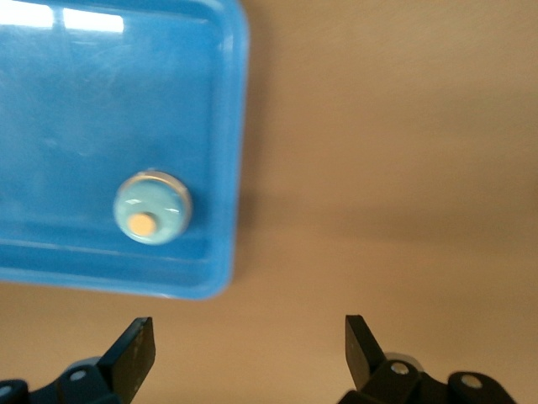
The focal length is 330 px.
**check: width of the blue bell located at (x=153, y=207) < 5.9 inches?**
yes

